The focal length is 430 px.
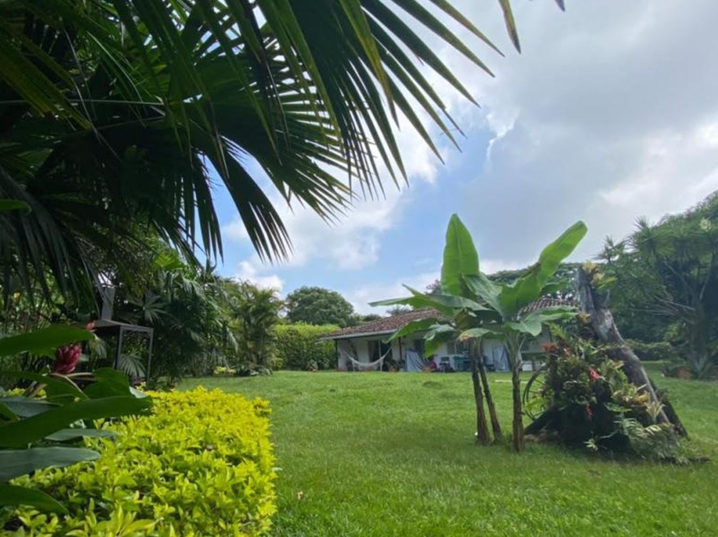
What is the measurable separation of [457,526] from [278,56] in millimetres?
2515

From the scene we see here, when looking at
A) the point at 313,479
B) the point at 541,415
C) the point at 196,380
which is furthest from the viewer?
the point at 196,380

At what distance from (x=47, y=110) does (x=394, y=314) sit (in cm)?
3628

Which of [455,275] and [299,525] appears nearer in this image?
[299,525]

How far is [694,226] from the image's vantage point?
49.9 feet

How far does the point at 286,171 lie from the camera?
6.68 ft

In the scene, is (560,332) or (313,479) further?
(560,332)

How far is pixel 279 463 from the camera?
12.3ft

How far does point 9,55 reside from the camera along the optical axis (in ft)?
3.72

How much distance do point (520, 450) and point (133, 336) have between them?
5.31 metres

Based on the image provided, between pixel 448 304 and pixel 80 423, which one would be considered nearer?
pixel 80 423

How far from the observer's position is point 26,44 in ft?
3.68

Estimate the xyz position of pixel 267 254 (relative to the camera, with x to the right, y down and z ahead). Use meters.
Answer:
(-0.47, -0.07, 2.21)

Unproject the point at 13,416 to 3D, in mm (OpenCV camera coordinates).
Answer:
(-605, 259, 706)

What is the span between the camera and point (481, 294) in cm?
478

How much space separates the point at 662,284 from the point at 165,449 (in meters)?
18.0

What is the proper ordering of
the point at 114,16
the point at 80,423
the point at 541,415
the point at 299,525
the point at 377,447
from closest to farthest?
the point at 80,423
the point at 114,16
the point at 299,525
the point at 377,447
the point at 541,415

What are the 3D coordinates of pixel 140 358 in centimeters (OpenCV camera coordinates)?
(-334, 138, 635)

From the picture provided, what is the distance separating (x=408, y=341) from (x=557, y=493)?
17.7 m

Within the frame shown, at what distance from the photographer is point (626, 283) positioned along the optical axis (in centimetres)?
1622

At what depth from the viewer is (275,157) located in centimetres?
202

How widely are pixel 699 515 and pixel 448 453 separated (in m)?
1.94

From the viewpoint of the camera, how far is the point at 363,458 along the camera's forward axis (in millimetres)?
3997
